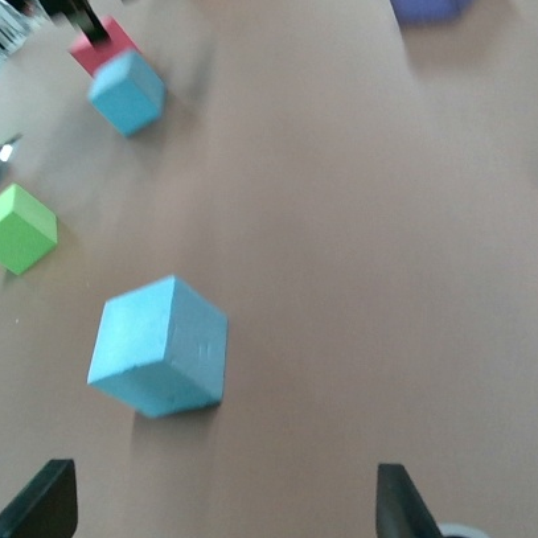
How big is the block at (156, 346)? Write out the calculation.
Actual span ≈ 8.1 cm
Opposite edges: (96, 341), (225, 352)
Span in the image = sqrt((225 - 96)^2 + (352 - 341)^2) = 129 px
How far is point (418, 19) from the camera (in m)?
0.427
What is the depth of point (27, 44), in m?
1.233
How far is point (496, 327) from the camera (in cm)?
25.6
